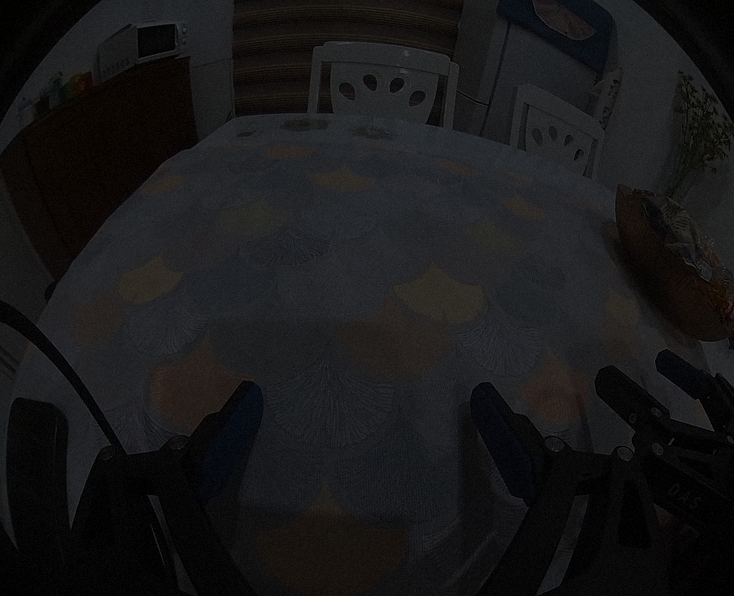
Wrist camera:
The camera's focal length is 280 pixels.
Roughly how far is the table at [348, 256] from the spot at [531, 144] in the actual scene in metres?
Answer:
0.726 m.
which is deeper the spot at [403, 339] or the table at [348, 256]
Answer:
The table at [348, 256].
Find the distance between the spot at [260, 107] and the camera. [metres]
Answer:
1.322 m.
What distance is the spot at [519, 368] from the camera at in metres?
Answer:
0.137 m.
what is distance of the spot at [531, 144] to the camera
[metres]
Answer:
0.566 m.
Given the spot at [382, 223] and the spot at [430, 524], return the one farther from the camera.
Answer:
The spot at [382, 223].
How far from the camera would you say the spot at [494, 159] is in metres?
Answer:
0.378 m.
